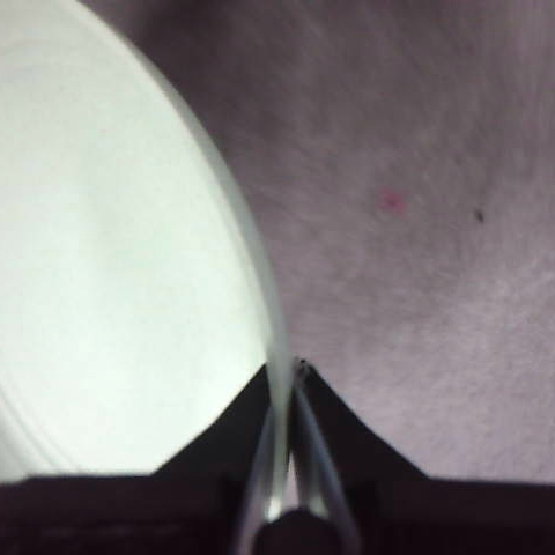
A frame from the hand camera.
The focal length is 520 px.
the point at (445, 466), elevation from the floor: 0.0 centimetres
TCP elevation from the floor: 11.3 centimetres
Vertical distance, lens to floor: 23.4 centimetres
